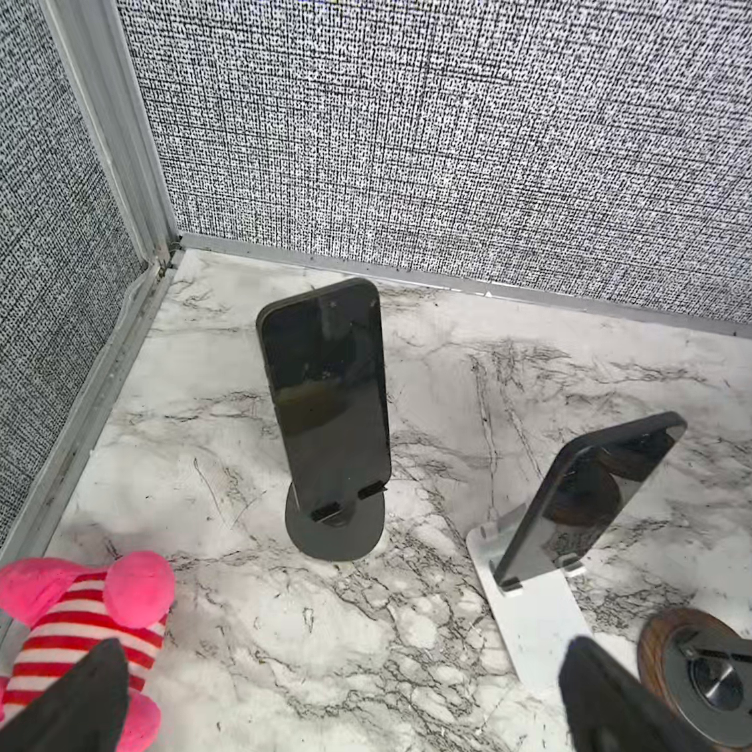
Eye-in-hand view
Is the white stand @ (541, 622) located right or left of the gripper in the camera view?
right

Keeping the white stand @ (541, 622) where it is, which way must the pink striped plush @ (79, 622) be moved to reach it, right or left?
right

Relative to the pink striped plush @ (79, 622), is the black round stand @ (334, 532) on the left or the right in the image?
right

